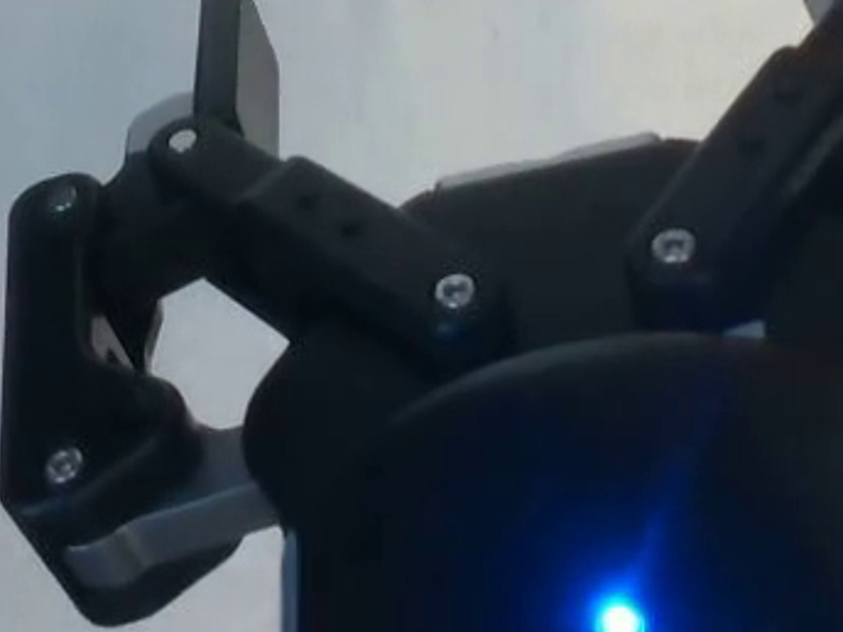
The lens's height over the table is 15.3 inches.
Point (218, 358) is 0.0 inches above the table.
